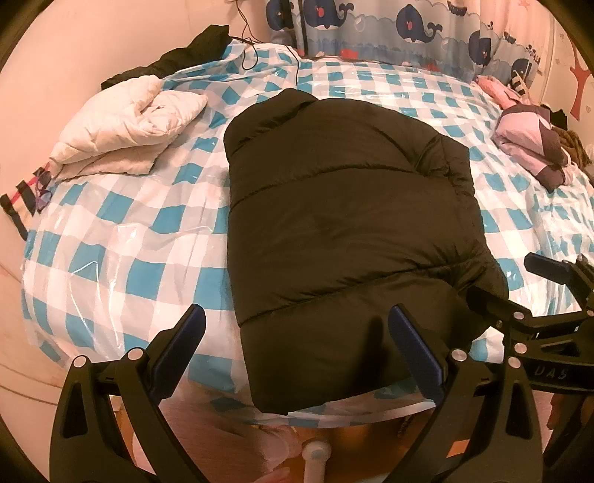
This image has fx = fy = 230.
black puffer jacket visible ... yep
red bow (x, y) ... can't see any red bow
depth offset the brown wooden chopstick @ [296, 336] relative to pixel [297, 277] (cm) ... no brown wooden chopstick in view
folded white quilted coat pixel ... [123, 126]
